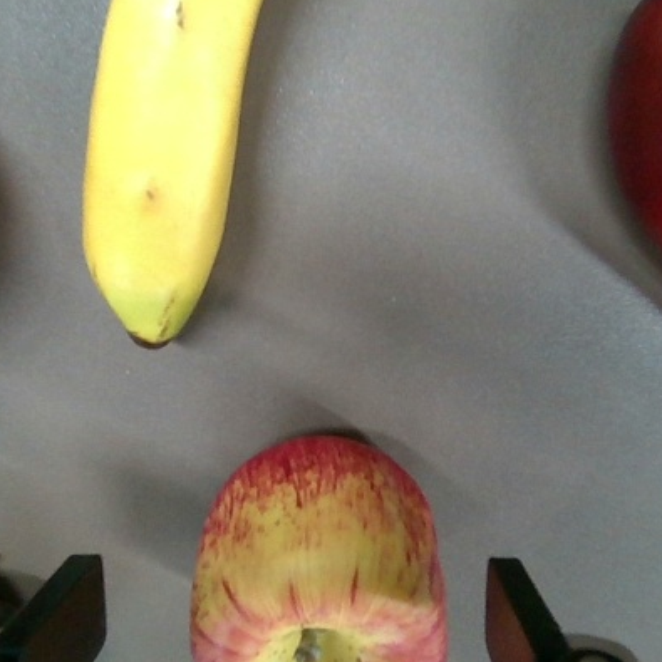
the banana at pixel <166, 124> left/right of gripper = Left
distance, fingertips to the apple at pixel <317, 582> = 2.2 centimeters
